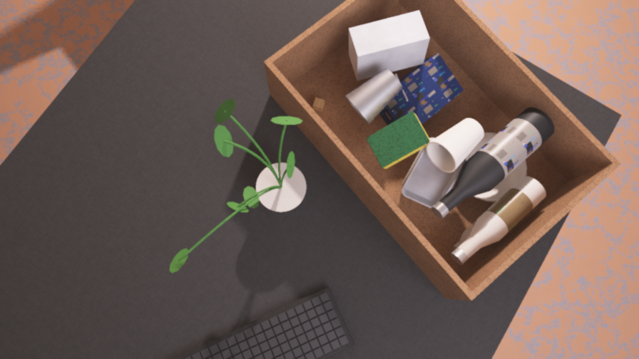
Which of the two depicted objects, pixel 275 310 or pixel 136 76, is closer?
pixel 275 310

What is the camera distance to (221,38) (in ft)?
3.87

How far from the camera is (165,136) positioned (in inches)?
44.22

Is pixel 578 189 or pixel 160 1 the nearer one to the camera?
pixel 578 189

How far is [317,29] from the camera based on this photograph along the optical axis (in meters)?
1.00

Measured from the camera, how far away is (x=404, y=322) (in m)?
1.05

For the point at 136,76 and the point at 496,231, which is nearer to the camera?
the point at 496,231

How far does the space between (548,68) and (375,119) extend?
1.22 meters

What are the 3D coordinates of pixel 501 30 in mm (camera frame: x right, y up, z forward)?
(748, 610, 2042)

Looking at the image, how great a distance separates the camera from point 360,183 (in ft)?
3.28

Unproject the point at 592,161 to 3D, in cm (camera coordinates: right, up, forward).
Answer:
(55.1, 3.7, 100.5)

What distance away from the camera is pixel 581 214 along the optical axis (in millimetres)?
1887

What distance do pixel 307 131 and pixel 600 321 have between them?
1414 millimetres

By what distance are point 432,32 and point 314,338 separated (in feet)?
2.44

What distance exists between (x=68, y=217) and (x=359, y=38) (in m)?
0.73

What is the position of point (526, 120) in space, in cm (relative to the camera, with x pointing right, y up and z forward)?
(41.7, 11.8, 100.1)

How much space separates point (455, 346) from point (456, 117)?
504 millimetres

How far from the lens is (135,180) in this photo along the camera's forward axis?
110.0 cm

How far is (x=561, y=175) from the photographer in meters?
1.12

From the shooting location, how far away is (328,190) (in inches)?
43.54

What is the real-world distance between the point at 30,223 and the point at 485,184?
95.6 centimetres
